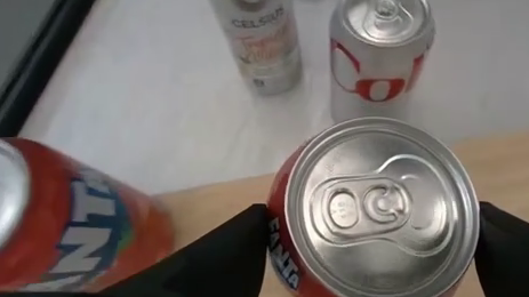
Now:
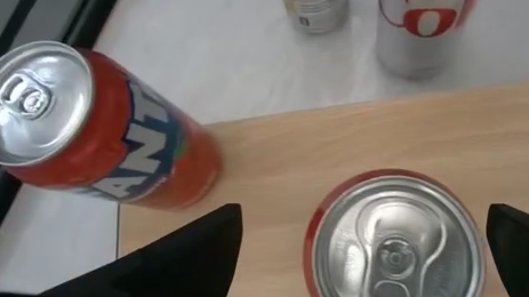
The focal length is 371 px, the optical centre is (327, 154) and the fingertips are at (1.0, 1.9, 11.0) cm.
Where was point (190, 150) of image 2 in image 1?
[137, 234]
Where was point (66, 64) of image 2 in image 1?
out of view
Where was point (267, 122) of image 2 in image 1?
[219, 191]
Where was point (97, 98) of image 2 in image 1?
[33, 199]
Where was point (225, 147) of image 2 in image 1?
[177, 219]
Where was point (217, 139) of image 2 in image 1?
[169, 210]
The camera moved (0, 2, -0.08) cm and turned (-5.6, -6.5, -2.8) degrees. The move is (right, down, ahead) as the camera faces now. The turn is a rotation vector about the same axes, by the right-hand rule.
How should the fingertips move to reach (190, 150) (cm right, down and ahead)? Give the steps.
Same point in image 1: (137, 234)
Lens distortion: small
With the camera's turn undone = (137, 234) rotated by (5.6, 6.5, 2.8) degrees = (187, 186)
Parallax in y = 186 − 150 = 36 px
Pixels from centre = 186 − 154 = 32 px
Depth = (focal length × move down − pixels from centre × move ahead) ÷ parallax = (371 × 2 − 32 × (-0.08)) ÷ 36 = (742 − (-2.56)) ÷ 36 = 744.56 ÷ 36 = 20.7 cm
Right of the camera = (x − centre x) × depth ÷ focal length = (190 − 327) × 20.7 ÷ 371 = -7.6 cm
Down from the camera = (y − centre y) × depth ÷ focal length = (150 − 154) × 20.7 ÷ 371 = -0.2 cm
Offset = (right, down, depth) − fingertips = (-7.6, -0.2, 20.7) − (1.0, 1.9, 11.0) = (-8.6, -2.1, 9.7) cm
If I closed now, would that point be between the fingertips? no
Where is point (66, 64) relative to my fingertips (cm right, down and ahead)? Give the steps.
Same point in image 1: out of view, so can't triangulate
Estimated depth ≈ 15.3 cm
Right of the camera ≈ -10.9 cm
Down from the camera ≈ -3.8 cm
Offset = (right, down, depth) − fingertips = (-10.9, -3.8, 15.3) − (1.0, 1.9, 11.0) = (-11.9, -5.7, 4.3) cm
If I closed now, would that point be between the fingertips? no
